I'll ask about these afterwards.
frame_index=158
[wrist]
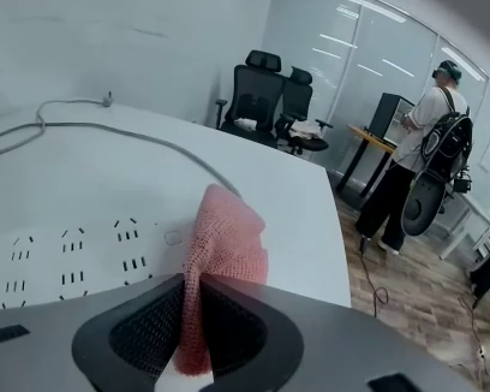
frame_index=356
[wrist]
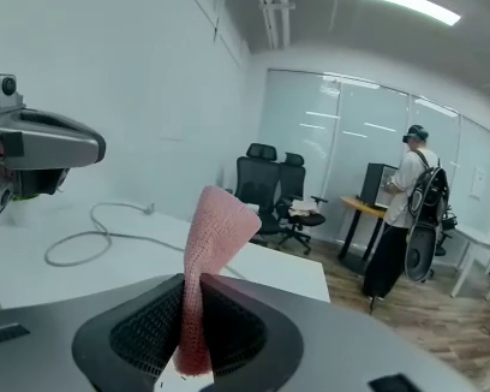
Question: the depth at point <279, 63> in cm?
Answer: Its depth is about 237.6 cm.

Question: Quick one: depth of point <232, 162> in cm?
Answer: About 255.3 cm from the camera.

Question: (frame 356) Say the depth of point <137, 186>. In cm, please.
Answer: I'd estimate 88.6 cm.

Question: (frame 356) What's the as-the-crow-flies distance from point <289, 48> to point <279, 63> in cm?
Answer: My estimate is 30.0 cm.

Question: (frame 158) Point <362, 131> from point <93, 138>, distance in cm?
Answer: roughly 235.1 cm

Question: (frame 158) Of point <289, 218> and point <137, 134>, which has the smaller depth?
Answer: Point <289, 218> is closer to the camera.

